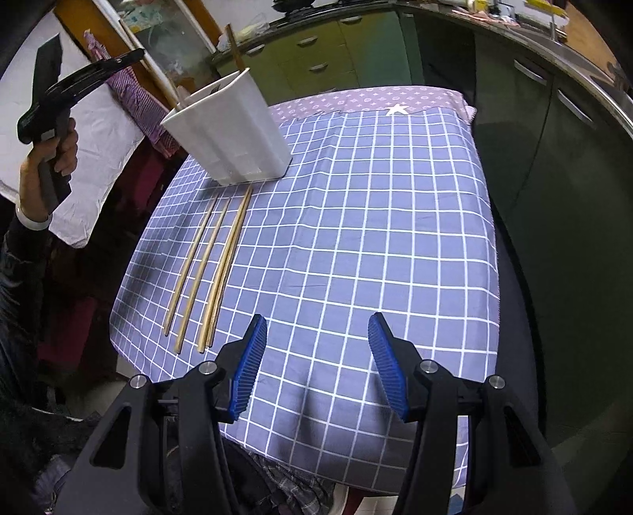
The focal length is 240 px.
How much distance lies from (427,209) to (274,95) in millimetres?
1746

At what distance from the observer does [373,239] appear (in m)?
0.24

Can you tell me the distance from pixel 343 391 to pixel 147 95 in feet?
4.79

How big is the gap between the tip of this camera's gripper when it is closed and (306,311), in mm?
104

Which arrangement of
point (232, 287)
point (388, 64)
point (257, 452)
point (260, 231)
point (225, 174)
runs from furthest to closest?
point (388, 64)
point (225, 174)
point (260, 231)
point (232, 287)
point (257, 452)

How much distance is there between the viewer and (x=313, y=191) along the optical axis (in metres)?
0.29

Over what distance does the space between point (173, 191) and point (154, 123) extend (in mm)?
965

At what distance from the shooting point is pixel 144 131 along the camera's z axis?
983 millimetres

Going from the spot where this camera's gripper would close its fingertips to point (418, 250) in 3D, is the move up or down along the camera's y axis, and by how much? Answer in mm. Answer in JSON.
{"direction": "up", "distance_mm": 47}

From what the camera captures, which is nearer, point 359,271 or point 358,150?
point 359,271

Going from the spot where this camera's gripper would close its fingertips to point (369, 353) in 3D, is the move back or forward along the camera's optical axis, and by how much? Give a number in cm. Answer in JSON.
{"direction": "forward", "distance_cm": 6.5}

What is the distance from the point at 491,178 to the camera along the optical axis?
0.79 m

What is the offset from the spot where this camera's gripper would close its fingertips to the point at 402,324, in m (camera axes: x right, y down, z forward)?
(0.075, 0.018, 0.066)

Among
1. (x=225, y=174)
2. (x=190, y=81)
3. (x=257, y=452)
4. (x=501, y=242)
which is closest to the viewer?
(x=257, y=452)

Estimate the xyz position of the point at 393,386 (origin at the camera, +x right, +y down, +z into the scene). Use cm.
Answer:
(2.8, 4.4, 7.5)

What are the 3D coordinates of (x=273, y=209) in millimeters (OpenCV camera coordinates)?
(-53, -67, 307)

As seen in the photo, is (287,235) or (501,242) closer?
(287,235)

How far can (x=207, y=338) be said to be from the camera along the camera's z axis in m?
0.25

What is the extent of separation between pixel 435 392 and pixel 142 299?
0.43 metres

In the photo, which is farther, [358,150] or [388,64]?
[388,64]

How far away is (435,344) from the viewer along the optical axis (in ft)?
0.58

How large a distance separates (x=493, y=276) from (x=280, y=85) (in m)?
1.80

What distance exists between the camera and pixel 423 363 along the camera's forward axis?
7.5 cm

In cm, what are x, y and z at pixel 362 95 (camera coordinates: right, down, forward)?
(9.0, -30.9, 37.3)

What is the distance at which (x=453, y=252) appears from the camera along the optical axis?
0.20 m

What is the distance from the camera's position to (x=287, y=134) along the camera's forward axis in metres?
0.38

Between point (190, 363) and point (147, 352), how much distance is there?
106mm
